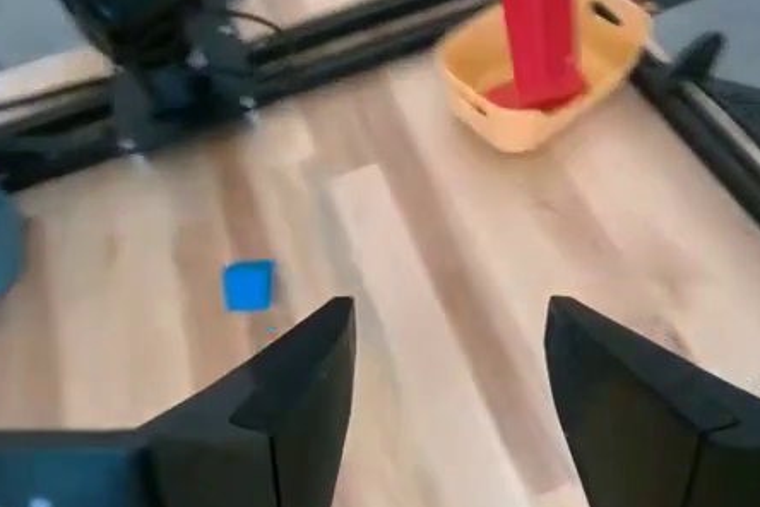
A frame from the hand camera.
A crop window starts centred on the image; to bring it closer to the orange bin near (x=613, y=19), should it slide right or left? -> right
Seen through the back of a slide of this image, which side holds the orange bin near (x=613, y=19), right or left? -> left
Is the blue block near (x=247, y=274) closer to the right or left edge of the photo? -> left
